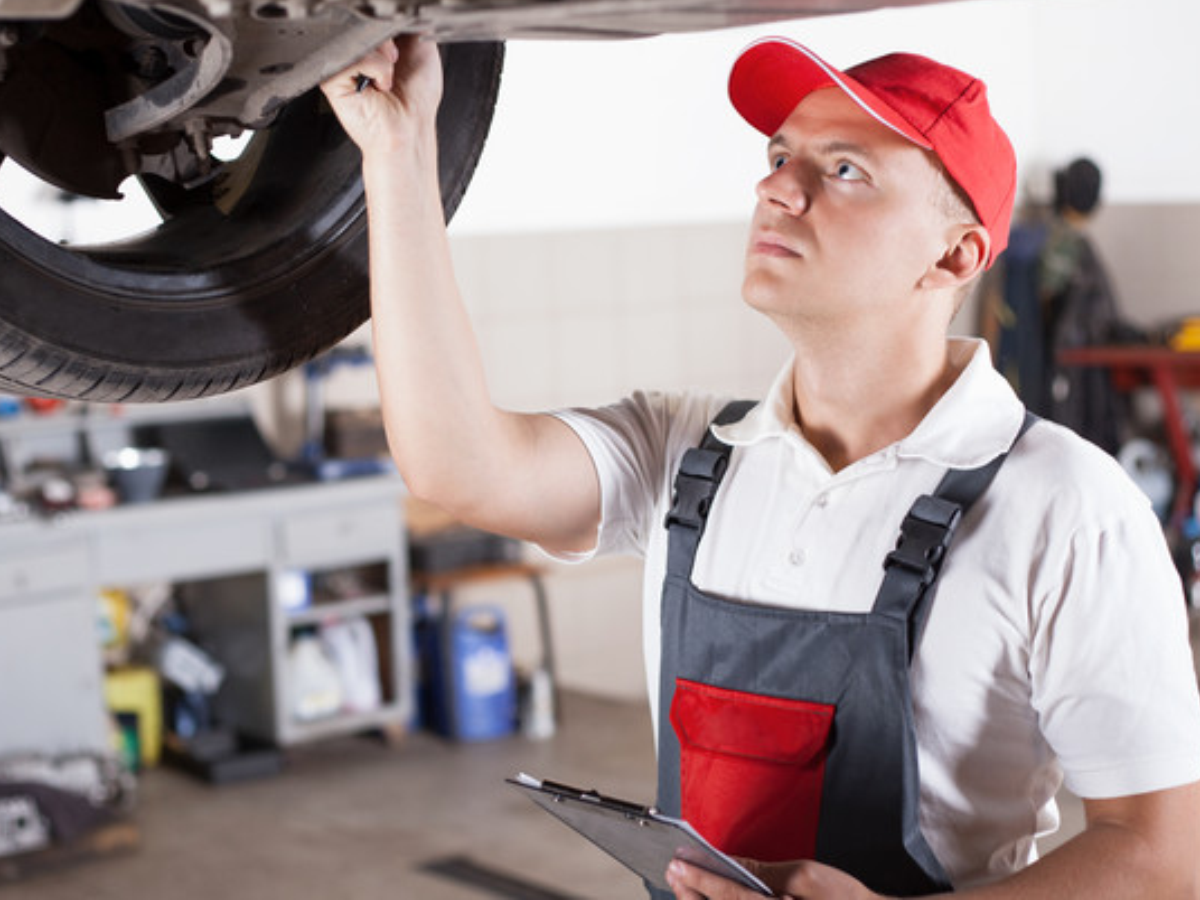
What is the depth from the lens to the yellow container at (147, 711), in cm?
539.8
